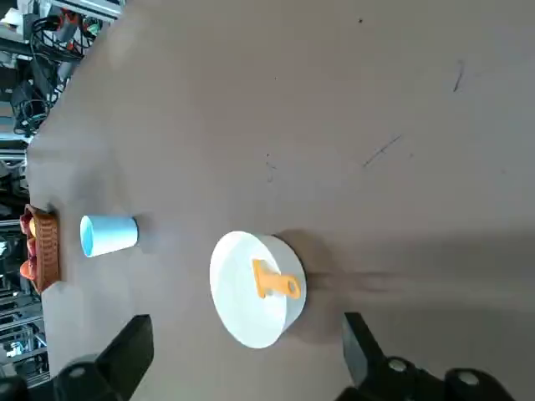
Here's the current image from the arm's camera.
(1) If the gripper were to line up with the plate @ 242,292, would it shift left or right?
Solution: Left
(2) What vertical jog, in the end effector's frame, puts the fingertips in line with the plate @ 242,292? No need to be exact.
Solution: 0.07 meters down
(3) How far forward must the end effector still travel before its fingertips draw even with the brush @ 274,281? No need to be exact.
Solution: 0.14 meters
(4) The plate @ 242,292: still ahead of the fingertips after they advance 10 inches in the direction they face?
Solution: Nope
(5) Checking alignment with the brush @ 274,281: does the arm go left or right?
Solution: Right
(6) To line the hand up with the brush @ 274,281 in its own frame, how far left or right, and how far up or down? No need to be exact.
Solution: 0.01 meters right, 0.04 meters down
